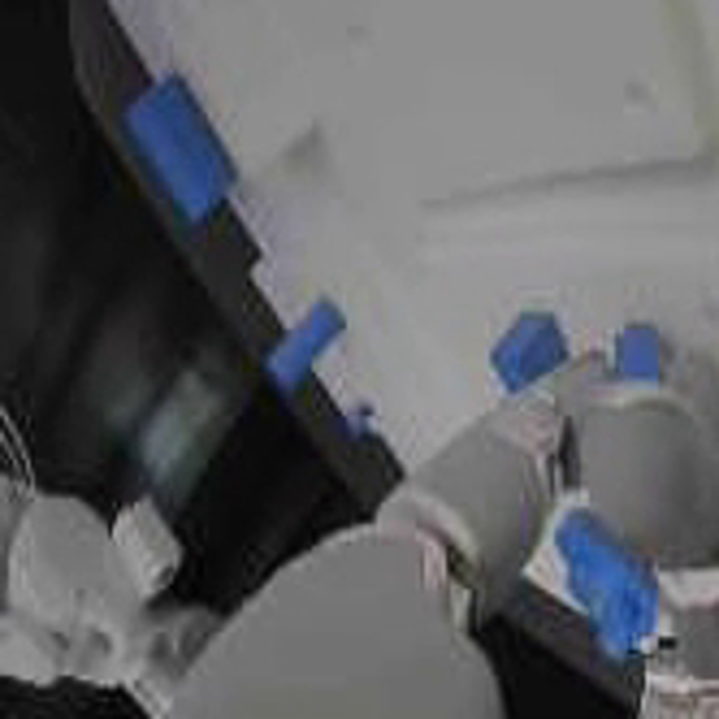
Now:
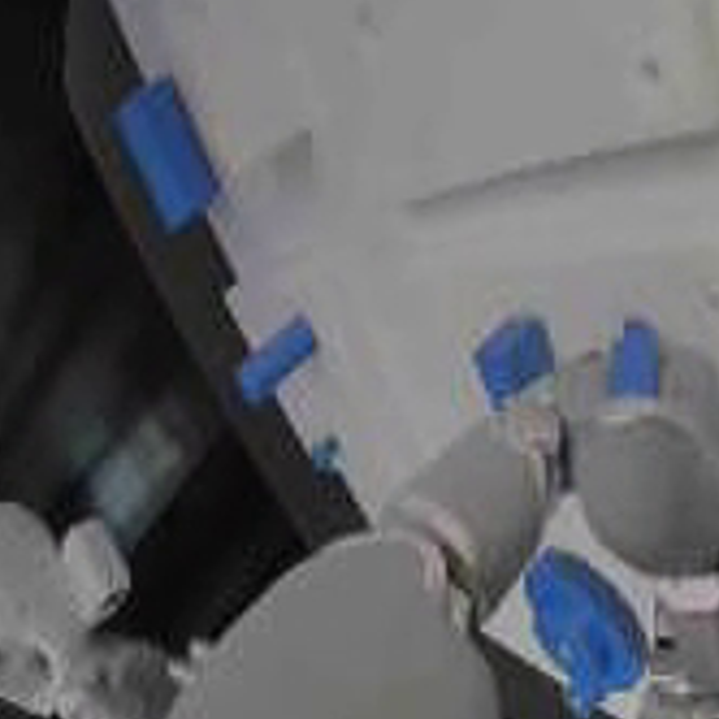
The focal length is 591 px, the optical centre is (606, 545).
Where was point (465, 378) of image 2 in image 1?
[485, 364]
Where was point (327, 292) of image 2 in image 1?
[351, 277]
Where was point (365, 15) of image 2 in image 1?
[360, 30]
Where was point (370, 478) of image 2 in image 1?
[405, 439]
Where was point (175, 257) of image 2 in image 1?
[202, 242]
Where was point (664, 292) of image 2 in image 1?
[666, 297]
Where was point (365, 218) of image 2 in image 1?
[381, 211]
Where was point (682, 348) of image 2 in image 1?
[685, 348]
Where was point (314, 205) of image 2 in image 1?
[330, 196]
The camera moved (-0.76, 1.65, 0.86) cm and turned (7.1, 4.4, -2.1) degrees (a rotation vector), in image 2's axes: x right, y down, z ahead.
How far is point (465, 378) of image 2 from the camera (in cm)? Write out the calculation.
In image 1: (485, 364)
Lens distortion: too large to triangulate
Depth ≈ 19.1 cm
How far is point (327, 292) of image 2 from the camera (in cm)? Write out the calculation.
In image 1: (351, 277)
Lens distortion: too large to triangulate
Depth ≈ 21.3 cm
